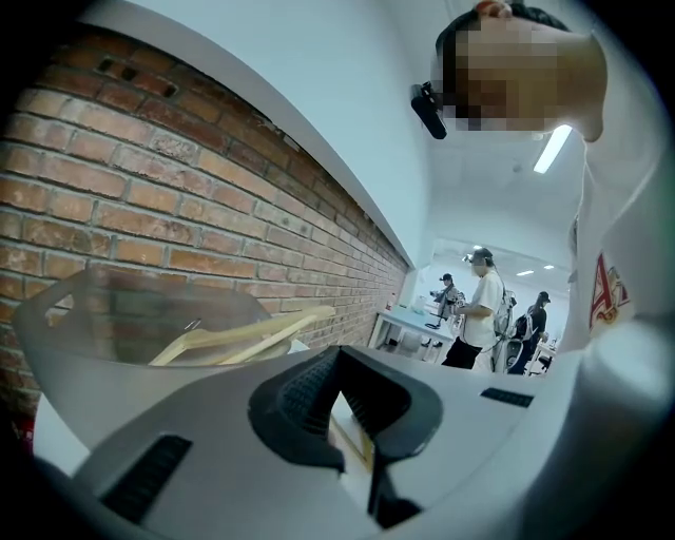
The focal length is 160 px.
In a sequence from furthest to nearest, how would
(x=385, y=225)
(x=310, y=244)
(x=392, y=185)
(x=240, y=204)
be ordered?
(x=385, y=225) > (x=392, y=185) > (x=310, y=244) > (x=240, y=204)

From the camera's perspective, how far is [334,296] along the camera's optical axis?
2.818 feet

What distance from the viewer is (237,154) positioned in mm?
312

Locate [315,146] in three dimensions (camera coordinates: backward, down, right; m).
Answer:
(-0.393, -0.359, -0.062)

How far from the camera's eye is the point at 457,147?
1523 mm

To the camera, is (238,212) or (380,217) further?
(380,217)

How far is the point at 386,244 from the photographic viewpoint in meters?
1.364

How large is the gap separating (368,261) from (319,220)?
23.53 inches

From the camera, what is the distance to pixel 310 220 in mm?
583

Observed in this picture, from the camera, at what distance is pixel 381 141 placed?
60.5cm

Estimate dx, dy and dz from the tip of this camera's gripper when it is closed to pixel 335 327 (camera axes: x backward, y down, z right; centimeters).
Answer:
(-84.3, 30.6, -1.6)

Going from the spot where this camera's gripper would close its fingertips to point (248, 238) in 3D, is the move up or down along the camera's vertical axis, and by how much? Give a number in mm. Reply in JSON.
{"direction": "up", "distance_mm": 139}

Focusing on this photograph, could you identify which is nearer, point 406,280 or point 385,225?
point 385,225

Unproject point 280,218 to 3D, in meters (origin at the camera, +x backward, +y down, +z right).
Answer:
(-0.474, -0.160, -0.180)

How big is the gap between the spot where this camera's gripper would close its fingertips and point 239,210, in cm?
42.1

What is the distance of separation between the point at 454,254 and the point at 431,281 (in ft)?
3.434

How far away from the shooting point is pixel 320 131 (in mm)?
334

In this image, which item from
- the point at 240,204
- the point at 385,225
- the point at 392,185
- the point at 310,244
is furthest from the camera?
the point at 385,225

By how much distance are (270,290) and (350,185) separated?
49.1 centimetres

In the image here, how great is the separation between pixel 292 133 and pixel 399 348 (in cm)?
311.1

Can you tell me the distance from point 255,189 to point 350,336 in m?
1.159

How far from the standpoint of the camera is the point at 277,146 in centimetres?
38.8

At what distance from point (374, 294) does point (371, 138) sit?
1196 millimetres

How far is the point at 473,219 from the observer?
214.8 cm

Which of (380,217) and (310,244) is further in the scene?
(380,217)

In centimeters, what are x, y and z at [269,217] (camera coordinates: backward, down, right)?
(-44.3, -15.5, -20.2)

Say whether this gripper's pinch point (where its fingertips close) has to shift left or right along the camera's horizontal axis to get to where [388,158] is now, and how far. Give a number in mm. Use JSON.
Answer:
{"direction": "right", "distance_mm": 258}
